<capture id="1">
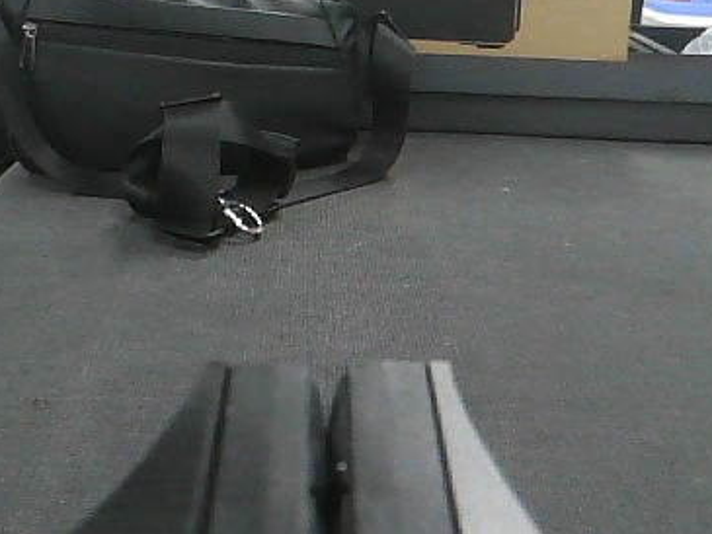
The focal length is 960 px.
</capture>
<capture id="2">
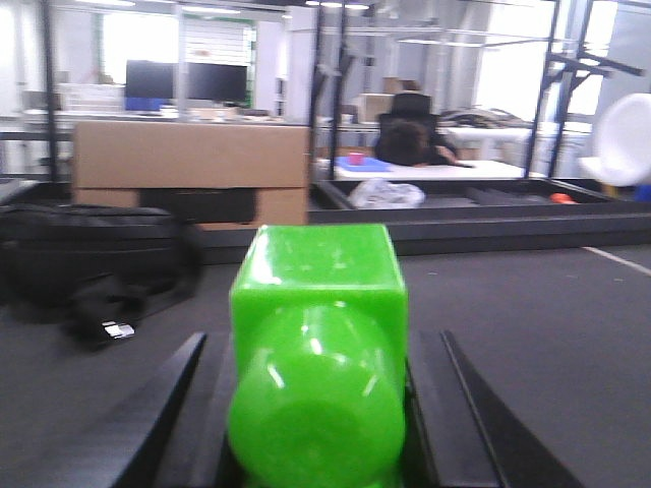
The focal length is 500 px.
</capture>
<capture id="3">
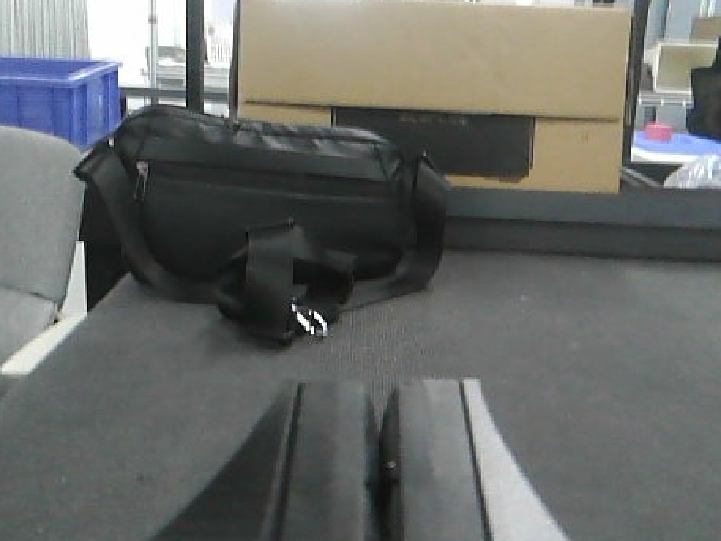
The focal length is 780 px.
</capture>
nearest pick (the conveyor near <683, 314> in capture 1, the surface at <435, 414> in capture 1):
The surface at <435, 414> in capture 1.
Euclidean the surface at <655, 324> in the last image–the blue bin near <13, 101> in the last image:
1.10 meters.
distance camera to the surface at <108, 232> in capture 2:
0.81 meters.
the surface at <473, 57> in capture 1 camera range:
0.87 meters.
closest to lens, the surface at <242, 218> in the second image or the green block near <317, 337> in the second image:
The green block near <317, 337> in the second image.
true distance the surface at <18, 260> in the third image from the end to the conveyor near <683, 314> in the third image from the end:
0.39 meters.
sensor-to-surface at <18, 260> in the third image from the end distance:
0.59 meters.
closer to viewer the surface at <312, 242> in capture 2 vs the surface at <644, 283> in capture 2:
The surface at <312, 242> in capture 2.
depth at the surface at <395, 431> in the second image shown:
0.08 meters.
